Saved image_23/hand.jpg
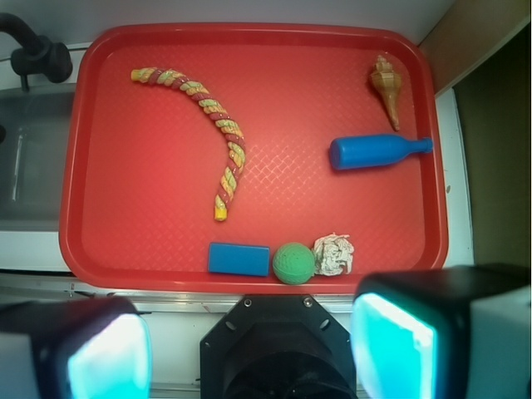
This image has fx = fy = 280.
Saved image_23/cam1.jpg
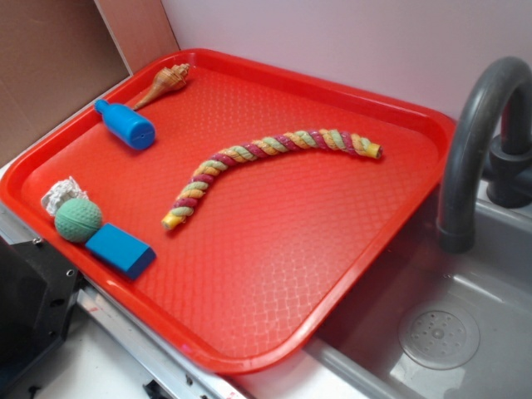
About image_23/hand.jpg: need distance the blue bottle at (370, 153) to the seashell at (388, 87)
84 millimetres

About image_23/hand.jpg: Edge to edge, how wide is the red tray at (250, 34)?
410 millimetres

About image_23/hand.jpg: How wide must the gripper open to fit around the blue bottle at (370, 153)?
33 millimetres

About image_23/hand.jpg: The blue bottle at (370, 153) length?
117 millimetres

